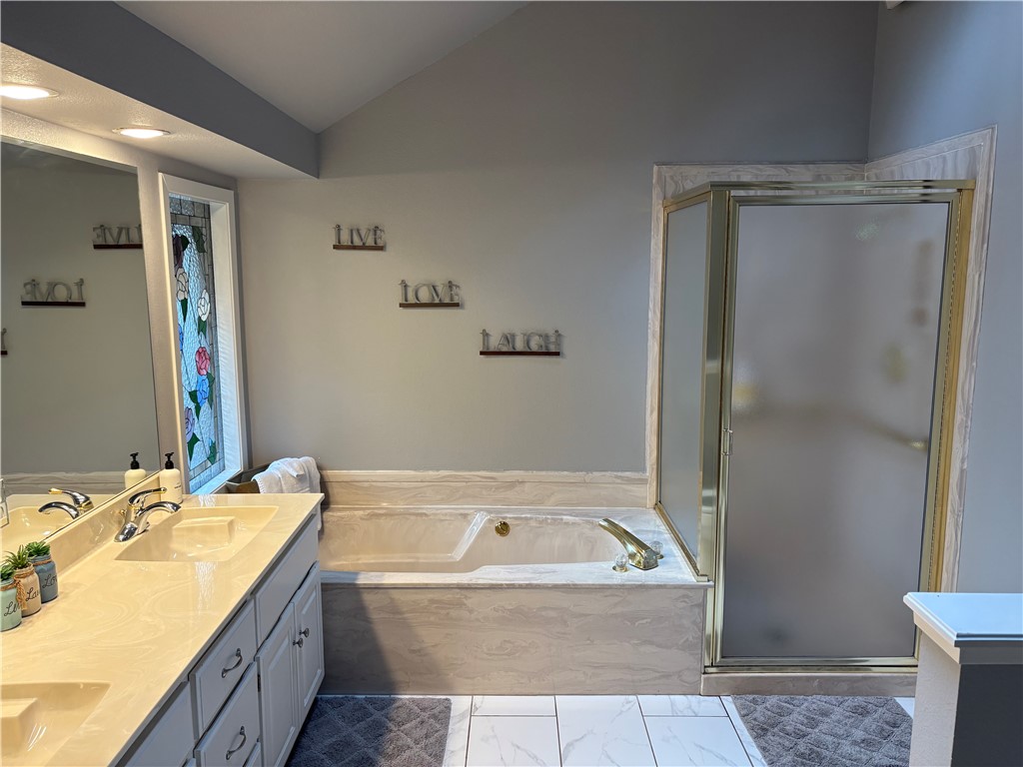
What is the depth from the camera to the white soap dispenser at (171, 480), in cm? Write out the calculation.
Opposite edges: (168, 452), (173, 502)
Actual size across the view ~ 17.5 cm
Size in the image = sqrt((173 - 168)**2 + (502 - 452)**2) = 50 px
Focal length ~ 770 px
Depth = focal length * actual size / size in the image = 770 * 17.5 / 50 = 269.5 cm
